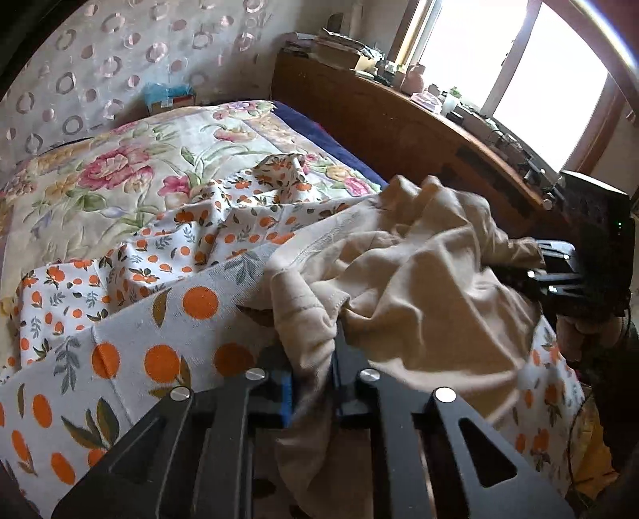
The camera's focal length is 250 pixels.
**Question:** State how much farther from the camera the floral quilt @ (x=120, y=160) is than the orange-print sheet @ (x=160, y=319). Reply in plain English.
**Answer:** The floral quilt @ (x=120, y=160) is 42.6 centimetres farther back.

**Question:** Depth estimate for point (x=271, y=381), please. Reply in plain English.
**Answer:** Looks like 7.8 centimetres.

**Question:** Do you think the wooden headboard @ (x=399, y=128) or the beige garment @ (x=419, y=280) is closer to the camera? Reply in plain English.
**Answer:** The beige garment is closer.

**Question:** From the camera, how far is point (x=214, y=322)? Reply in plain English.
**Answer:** Point (x=214, y=322) sits about 12.5 centimetres away.

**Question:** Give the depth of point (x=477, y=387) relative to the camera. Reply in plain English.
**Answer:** It's about 10.2 centimetres away.

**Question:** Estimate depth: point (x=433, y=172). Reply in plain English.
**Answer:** Its depth is about 111.1 centimetres.

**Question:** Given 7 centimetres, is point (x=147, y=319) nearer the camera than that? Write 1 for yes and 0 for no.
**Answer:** 0

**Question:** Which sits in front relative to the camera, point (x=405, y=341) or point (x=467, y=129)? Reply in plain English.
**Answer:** Point (x=405, y=341) is the nearer one.

